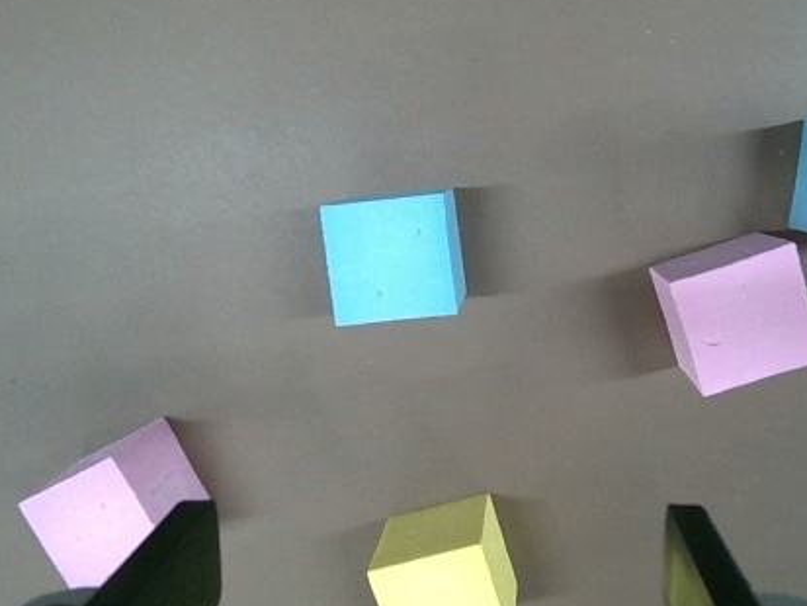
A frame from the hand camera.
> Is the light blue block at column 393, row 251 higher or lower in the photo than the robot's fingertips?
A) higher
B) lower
A) higher
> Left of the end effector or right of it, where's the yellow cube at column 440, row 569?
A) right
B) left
B) left
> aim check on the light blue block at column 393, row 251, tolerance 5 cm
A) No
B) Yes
A) No
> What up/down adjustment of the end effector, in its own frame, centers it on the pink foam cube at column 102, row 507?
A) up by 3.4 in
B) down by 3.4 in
B) down by 3.4 in
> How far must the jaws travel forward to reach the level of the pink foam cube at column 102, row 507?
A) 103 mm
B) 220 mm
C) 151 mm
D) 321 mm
B) 220 mm
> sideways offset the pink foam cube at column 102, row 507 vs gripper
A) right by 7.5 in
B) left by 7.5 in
B) left by 7.5 in
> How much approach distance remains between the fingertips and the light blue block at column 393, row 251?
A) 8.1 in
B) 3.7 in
A) 8.1 in
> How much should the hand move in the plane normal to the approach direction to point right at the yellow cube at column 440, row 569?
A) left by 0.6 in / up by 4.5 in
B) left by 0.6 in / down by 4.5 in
B) left by 0.6 in / down by 4.5 in
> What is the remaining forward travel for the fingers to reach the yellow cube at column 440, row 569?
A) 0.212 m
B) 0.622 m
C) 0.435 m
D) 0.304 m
A) 0.212 m
